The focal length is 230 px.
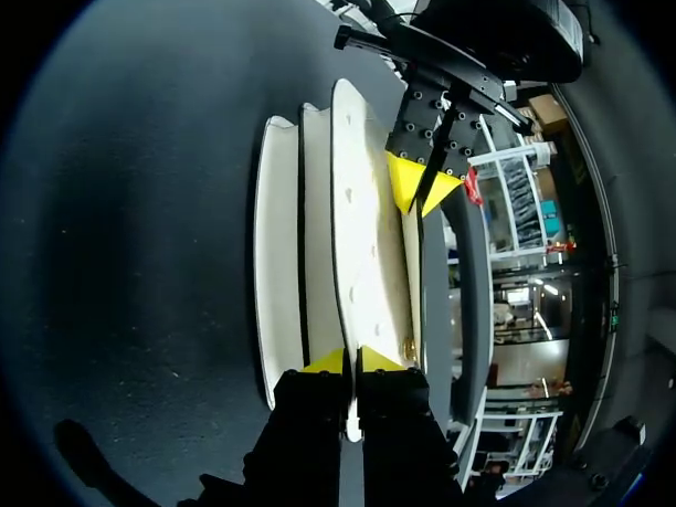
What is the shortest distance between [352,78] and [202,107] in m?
0.245

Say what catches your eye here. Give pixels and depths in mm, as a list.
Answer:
- bag (355, 240): 113 mm

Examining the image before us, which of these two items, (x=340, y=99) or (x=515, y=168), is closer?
(x=340, y=99)

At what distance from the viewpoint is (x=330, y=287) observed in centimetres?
12.6

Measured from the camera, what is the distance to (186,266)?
10.0 cm

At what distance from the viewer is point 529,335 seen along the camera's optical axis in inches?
130.31

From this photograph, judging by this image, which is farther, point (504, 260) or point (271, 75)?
point (504, 260)

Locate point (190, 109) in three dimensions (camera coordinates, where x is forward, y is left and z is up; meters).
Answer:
(0.103, 0.092, 0.089)

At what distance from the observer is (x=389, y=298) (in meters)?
0.141

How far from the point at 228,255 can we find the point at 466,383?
1.110m

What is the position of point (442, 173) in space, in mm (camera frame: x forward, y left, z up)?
(133, -66, 52)

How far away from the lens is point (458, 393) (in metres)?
0.839

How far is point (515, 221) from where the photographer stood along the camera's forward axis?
2.017 m

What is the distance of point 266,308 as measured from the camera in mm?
130

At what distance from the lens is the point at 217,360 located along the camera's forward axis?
0.104 metres

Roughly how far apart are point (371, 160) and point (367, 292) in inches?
3.23

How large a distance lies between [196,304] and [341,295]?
0.075m

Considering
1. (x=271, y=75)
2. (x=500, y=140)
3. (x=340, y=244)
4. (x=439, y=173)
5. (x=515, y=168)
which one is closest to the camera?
(x=340, y=244)
